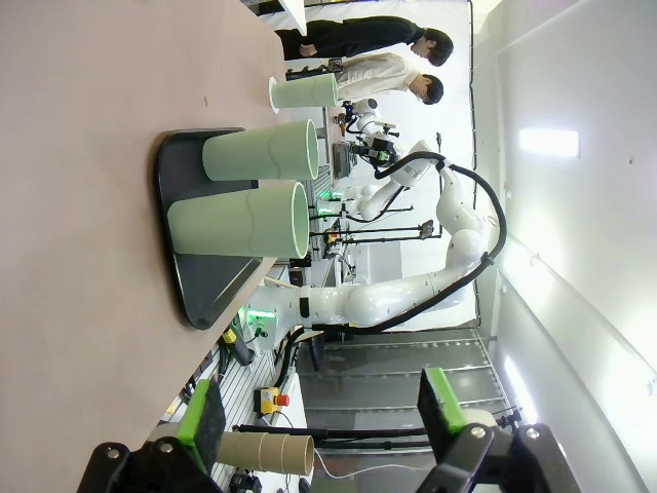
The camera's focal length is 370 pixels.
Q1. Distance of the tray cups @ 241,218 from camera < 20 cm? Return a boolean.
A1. False

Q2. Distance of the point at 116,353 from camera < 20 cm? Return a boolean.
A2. False

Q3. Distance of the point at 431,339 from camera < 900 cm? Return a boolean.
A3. True

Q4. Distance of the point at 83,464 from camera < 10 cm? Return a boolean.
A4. False

